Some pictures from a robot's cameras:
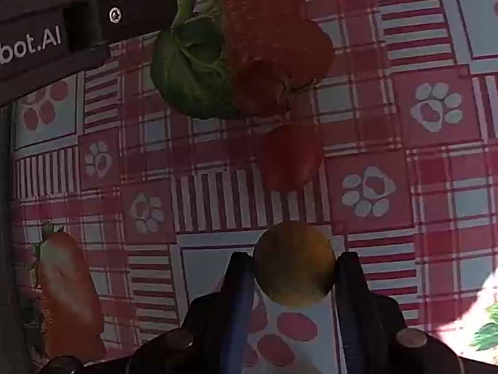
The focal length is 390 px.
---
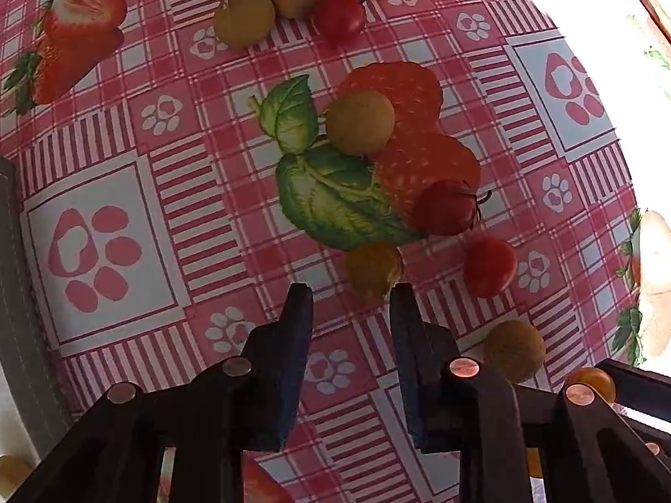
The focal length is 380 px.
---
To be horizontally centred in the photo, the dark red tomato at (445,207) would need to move left.
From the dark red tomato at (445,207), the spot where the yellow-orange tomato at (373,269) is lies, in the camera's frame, 0.027 m left, 0.022 m down and 0.001 m back.
